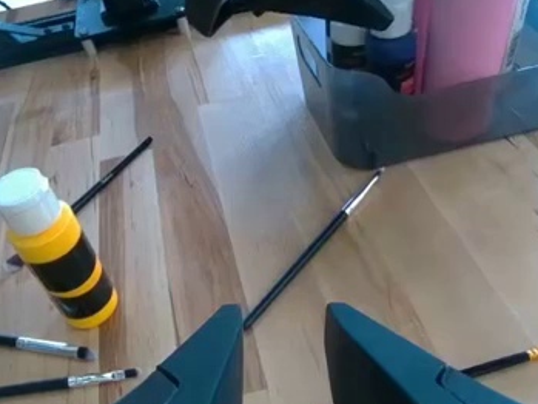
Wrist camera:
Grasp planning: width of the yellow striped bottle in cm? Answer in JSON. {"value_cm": 3.2}
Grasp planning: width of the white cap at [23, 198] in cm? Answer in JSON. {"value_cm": 2.5}
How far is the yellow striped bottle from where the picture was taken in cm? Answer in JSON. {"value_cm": 24.4}
